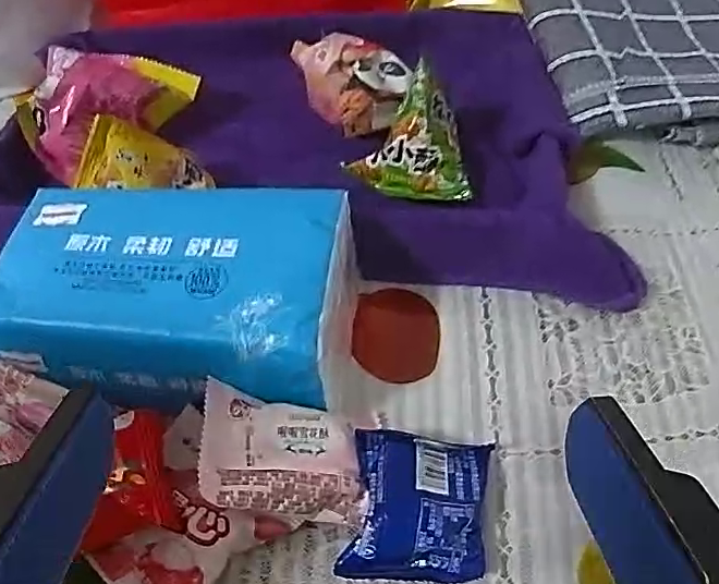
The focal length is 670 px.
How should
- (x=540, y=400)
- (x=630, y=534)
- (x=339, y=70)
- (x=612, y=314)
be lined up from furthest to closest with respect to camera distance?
(x=339, y=70), (x=612, y=314), (x=540, y=400), (x=630, y=534)

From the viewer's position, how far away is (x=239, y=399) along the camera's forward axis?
24.6 centimetres

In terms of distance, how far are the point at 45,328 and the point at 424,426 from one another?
0.517 feet

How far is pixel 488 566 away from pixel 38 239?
0.749 feet

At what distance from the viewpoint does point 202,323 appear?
23.9 centimetres

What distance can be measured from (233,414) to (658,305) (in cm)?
19.8

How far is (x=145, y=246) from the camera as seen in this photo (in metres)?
0.263

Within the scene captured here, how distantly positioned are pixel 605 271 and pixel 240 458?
0.177 m

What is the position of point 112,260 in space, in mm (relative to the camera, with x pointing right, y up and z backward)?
(-100, 11, -260)

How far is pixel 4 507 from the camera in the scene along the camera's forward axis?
7.9 cm

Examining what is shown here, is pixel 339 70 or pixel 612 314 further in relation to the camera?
pixel 339 70

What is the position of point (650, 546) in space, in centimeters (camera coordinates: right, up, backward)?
(4.0, -3.6, -8.2)

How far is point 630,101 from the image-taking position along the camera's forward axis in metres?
0.354

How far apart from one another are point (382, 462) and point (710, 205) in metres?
0.236

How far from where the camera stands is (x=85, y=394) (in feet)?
0.358

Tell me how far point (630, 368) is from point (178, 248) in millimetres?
198

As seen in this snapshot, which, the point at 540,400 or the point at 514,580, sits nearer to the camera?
the point at 514,580

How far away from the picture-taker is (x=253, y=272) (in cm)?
25.0

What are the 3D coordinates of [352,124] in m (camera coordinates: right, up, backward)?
(-0.004, 0.090, -0.355)

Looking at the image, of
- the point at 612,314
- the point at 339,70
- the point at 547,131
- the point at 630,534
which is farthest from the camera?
the point at 339,70

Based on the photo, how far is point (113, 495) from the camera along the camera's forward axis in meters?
0.212

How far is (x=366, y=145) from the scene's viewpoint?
1.258ft

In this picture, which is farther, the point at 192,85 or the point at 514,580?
the point at 192,85
